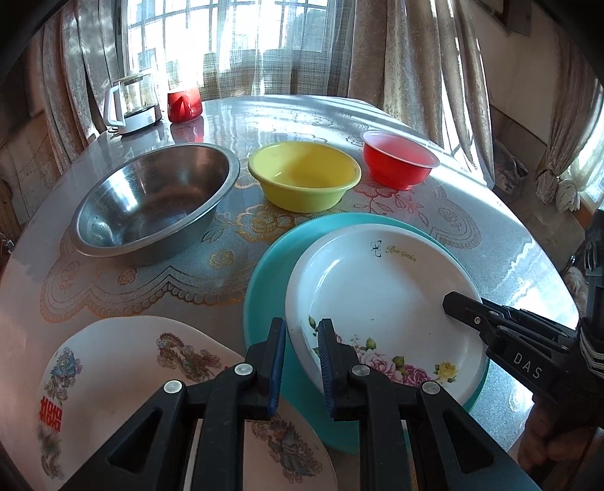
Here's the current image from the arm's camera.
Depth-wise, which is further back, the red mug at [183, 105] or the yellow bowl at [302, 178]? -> the red mug
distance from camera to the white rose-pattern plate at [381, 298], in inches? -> approx. 6.5 in
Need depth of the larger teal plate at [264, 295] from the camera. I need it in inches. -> approx. 6.1 in
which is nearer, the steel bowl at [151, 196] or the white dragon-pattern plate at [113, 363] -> the white dragon-pattern plate
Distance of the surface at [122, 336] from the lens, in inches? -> approx. 4.0 in
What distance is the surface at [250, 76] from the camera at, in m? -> approx. 0.732 m
